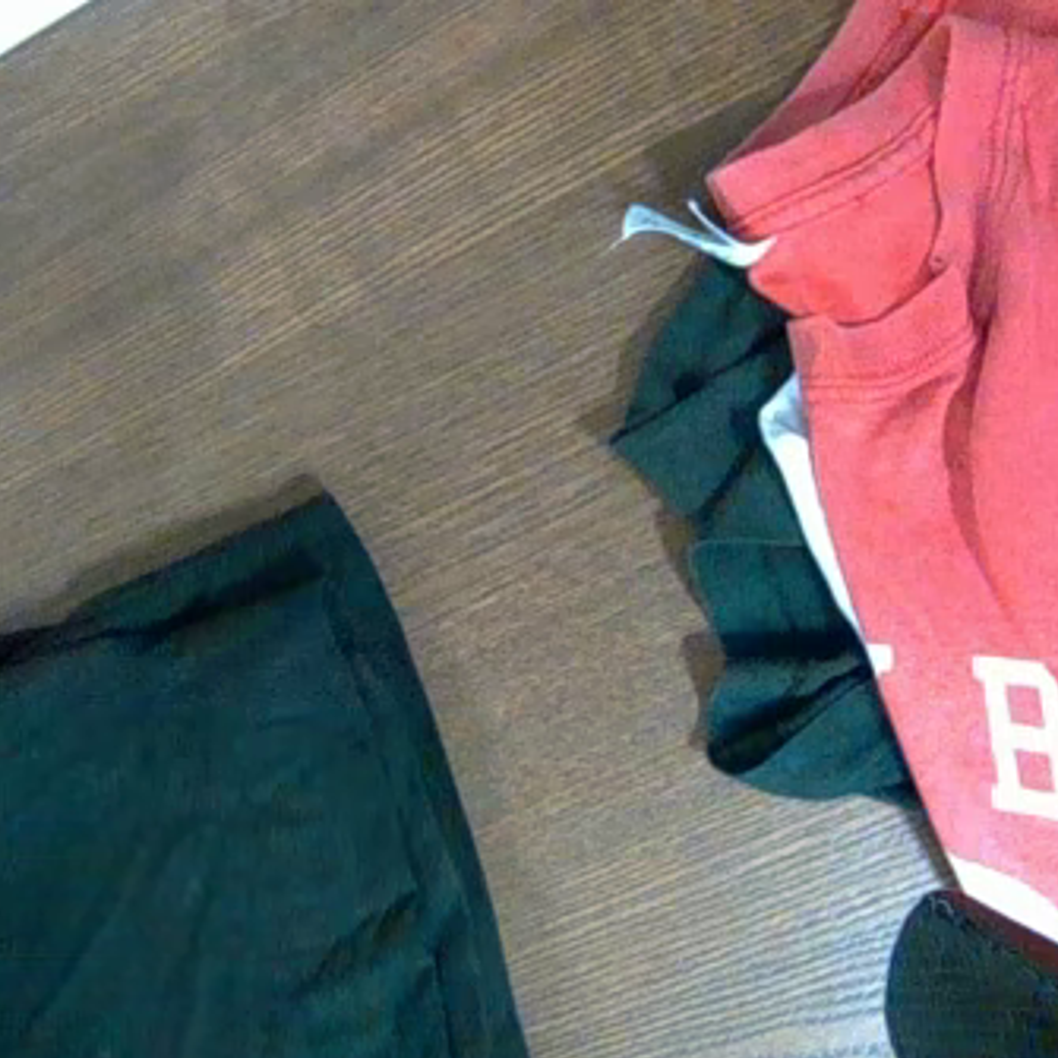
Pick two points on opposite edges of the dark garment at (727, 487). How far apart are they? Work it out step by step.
Physical size ~ 14.7 cm
Edges: (679, 308), (810, 796)
Size in pixels = sqrt((810 - 679)**2 + (796 - 308)**2) = 505 px
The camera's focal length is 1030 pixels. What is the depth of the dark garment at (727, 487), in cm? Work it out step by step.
Distance from the camera = focal length * physical size / size in pixels = 1030 * 14.7 / 505 = 30.0 cm
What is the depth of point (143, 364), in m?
0.347
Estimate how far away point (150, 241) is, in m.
0.350
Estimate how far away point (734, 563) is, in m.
0.298
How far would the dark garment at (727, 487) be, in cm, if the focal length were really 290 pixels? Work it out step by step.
Distance from the camera = focal length * physical size / size in pixels = 290 * 14.7 / 505 = 8.4 cm
